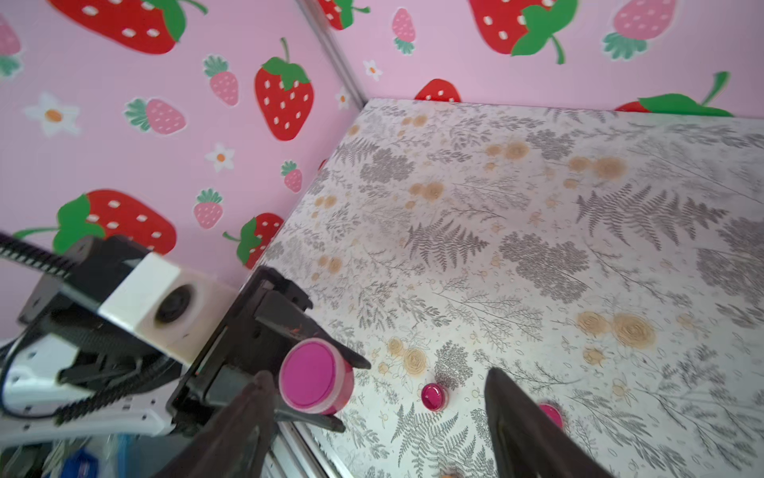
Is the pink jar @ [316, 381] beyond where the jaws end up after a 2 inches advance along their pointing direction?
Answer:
No.
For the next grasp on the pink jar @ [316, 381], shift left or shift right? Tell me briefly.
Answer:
Hmm, left.
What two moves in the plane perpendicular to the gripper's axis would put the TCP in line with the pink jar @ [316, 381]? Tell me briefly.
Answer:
It's 1.2 inches to the left and 1.4 inches down.
